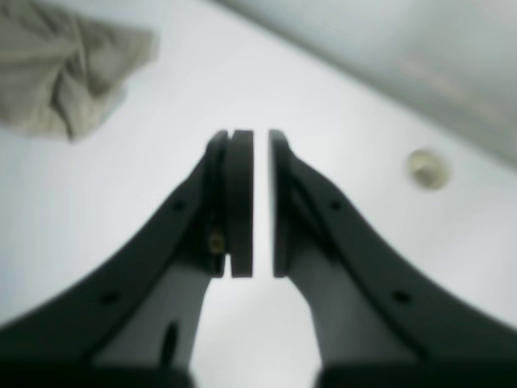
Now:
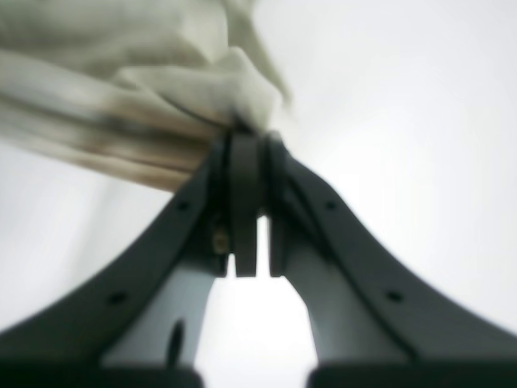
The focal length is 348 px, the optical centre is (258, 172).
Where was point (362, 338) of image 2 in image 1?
on the gripper
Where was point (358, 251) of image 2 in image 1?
on the gripper
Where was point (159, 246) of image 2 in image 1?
on the gripper
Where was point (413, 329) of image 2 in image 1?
on the gripper
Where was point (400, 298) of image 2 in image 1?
on the gripper
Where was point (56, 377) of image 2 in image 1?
on the gripper
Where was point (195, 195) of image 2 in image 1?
on the gripper
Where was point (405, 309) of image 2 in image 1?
on the gripper
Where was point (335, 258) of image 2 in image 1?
on the gripper
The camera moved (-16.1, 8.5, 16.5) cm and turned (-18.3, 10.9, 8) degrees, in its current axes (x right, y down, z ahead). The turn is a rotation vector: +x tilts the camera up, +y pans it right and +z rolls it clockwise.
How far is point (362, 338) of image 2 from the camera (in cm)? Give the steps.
In image 1: it moves with the camera, so can't triangulate
Depth by eye ≈ 6.1 cm
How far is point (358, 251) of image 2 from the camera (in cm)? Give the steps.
In image 1: it moves with the camera, so can't triangulate
Depth by eye ≈ 7.0 cm
